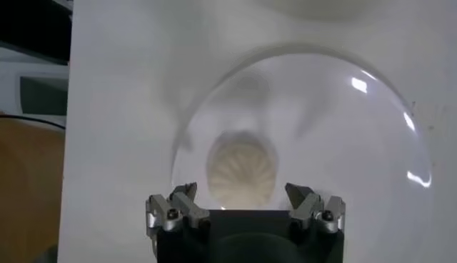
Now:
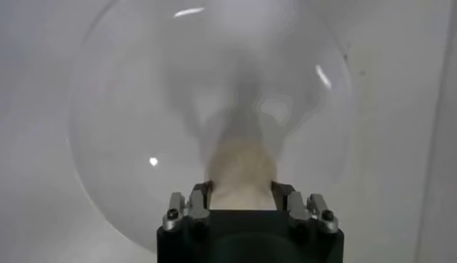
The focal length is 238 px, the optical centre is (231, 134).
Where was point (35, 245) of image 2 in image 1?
out of view
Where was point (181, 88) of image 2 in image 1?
[261, 163]
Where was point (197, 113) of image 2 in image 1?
[274, 183]
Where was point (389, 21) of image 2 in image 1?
[433, 92]
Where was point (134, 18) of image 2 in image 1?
[225, 112]
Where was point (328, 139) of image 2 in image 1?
[388, 198]
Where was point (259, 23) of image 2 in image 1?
[322, 106]
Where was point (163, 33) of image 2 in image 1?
[246, 120]
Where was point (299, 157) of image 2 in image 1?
[364, 216]
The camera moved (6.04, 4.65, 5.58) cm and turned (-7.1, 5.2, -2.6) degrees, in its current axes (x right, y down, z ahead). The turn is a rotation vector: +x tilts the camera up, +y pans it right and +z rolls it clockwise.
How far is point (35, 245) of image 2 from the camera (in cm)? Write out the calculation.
Same point in image 1: out of view, so can't triangulate
Depth by eye ≈ 23.8 cm
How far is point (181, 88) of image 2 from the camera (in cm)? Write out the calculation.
Same point in image 1: (261, 163)
Lens distortion: small
With the camera's turn undone = (261, 163) rotated by (7.1, -5.2, 2.6) degrees = (238, 134)
Disparity in x = 238 - 181 = 57 px
Pixels from centre = 238 - 231 = 7 px
Depth = (focal length · move right - pixels from centre · move ahead) / disparity = (238 · 6.04 - 7 · 5.58) / 57 = (1437.52 - 39.06) / 57 = 1398.46 / 57 = 24.5 cm
